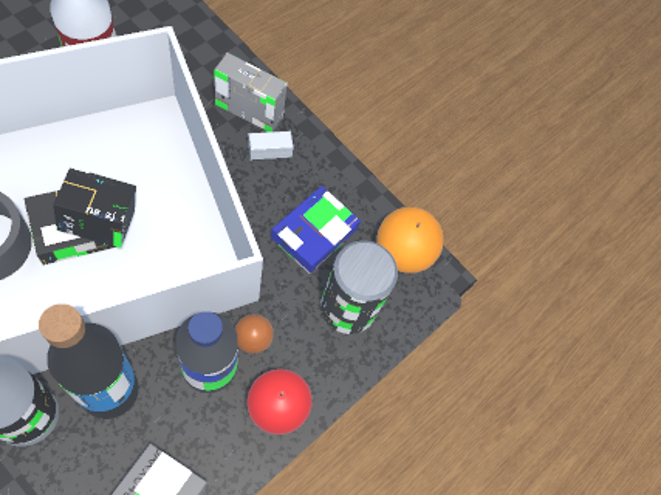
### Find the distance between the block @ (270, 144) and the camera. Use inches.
33.7in.

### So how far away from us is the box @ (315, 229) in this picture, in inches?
32.1in.

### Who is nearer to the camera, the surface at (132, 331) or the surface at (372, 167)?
The surface at (132, 331).

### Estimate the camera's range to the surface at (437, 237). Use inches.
31.1in.

